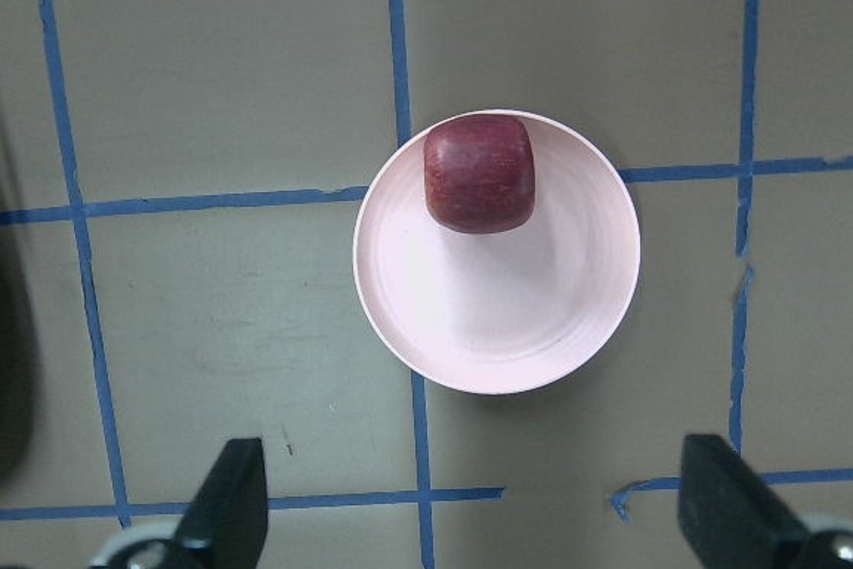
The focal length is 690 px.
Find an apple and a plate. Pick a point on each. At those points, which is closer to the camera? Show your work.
Apple: at (479, 173), depth ≈ 40.8 cm
Plate: at (498, 336), depth ≈ 50.5 cm
Comparison: 40.8 < 50.5
Closer to the camera: apple
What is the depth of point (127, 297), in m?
0.51
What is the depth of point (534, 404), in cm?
52.3
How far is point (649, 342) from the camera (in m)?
0.51
